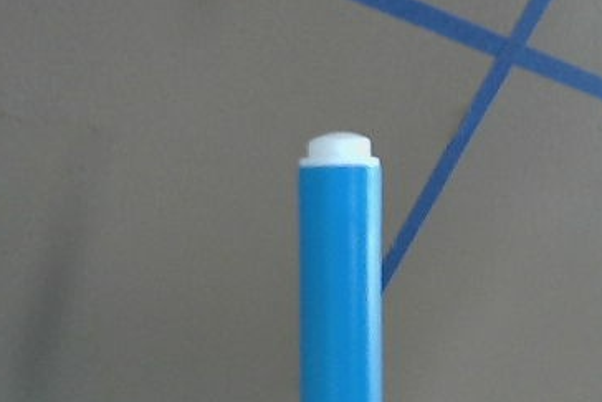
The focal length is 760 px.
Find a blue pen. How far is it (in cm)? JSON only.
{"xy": [341, 186], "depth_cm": 13.0}
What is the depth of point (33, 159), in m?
0.30
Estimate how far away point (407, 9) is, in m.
0.32
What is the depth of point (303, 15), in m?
0.31
